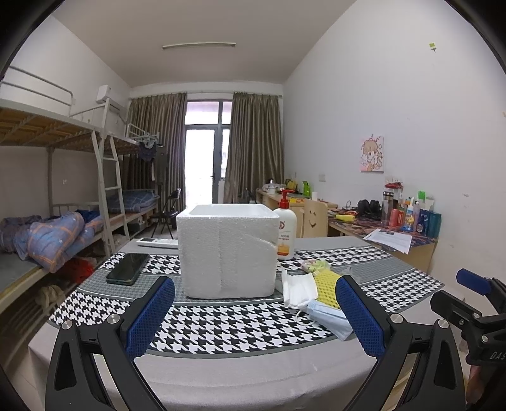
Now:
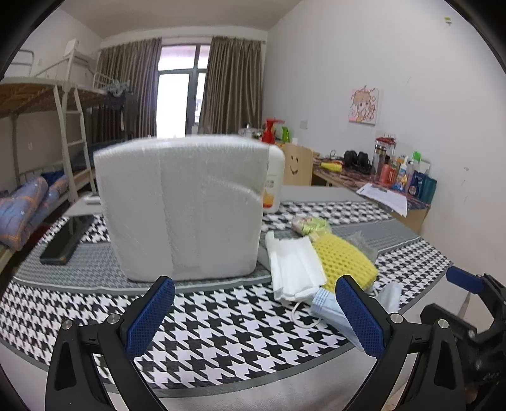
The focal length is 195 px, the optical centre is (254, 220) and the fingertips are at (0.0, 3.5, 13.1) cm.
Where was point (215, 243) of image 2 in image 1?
[248, 274]
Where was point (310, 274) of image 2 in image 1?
[308, 294]
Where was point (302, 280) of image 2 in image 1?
[302, 297]
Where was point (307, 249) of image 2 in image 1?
[309, 280]
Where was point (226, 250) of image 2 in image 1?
[255, 279]
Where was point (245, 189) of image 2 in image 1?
[265, 241]
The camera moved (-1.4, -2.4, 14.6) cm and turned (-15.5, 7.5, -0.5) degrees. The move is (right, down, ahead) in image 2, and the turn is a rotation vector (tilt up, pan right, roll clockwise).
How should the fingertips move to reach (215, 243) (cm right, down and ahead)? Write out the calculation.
Match in image 1: (248, 274)
Lens distortion: too large to triangulate
Depth ≈ 21.2 cm
Right of the camera = (x − centre x) × depth ÷ focal length = (215 − 254) × 21.2 ÷ 195 = -4.2 cm
Down from the camera = (y − centre y) × depth ÷ focal length = (243 − 220) × 21.2 ÷ 195 = 2.5 cm
From the fingertips = (right, down, depth) − fingertips = (-4.2, 2.5, 21.2) − (0.0, 3.5, 13.1) = (-4.2, -1.0, 8.1) cm
Between the fingers? no
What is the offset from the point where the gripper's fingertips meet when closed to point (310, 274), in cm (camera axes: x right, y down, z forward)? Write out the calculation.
Match in image 1: (308, 294)
Lens distortion: too large to triangulate
Depth ≈ 22.2 cm
Right of the camera ≈ 6.7 cm
Down from the camera ≈ 6.6 cm
From the fingertips = (right, down, depth) − fingertips = (6.7, 6.6, 22.2) − (0.0, 3.5, 13.1) = (6.7, 3.1, 9.1) cm
Between the fingers? no
